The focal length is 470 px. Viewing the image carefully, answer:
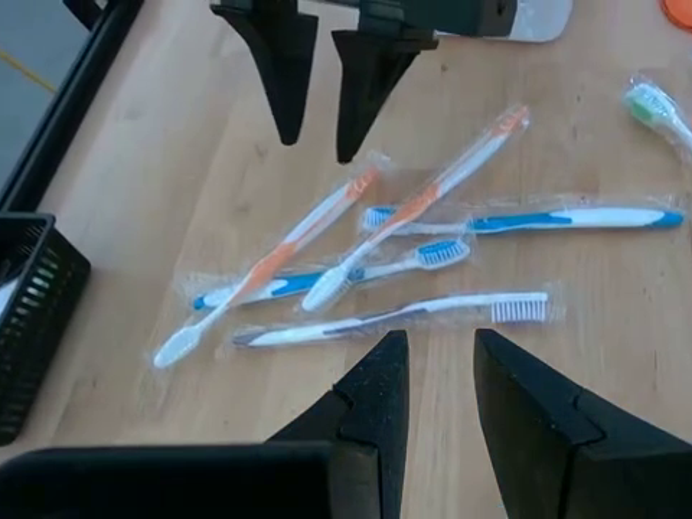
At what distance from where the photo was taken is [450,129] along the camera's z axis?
0.32 meters

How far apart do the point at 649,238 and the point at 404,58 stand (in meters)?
0.17

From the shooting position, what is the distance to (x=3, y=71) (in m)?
2.28

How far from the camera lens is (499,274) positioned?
263 mm

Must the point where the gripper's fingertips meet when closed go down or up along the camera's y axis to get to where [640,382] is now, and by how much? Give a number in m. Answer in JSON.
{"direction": "down", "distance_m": 0.041}

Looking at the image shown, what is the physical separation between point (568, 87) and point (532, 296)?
0.16m

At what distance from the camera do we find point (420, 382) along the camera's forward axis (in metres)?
0.25

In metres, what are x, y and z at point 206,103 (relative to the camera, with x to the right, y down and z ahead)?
(-0.117, -0.133, 0.410)

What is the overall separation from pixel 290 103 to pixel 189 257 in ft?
0.45

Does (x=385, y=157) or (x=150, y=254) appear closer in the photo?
(x=385, y=157)

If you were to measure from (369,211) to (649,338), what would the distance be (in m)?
0.18

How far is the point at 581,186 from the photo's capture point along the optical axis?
0.883 feet

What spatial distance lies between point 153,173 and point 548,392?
383 mm

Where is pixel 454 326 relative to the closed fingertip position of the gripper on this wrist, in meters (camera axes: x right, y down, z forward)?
(0.040, 0.018, 0.151)

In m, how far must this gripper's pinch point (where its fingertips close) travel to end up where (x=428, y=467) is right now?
0.15

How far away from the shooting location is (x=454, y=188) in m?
0.30

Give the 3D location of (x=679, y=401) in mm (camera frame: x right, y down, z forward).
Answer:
(160, 68, 207)

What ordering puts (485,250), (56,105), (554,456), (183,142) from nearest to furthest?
(554,456), (485,250), (183,142), (56,105)

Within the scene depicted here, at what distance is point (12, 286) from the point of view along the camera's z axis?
344mm

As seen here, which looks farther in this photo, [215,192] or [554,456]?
[215,192]

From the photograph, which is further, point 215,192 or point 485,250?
point 215,192

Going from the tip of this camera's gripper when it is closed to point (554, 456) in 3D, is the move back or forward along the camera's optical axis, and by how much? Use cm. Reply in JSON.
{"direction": "back", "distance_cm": 4.7}

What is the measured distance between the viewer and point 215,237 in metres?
0.34

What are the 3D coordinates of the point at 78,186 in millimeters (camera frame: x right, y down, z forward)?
(-223, -61, 415)

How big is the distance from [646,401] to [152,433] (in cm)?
27.7

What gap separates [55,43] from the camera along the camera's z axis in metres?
2.26

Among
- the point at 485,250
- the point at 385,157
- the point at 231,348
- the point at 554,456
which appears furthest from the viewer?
the point at 385,157
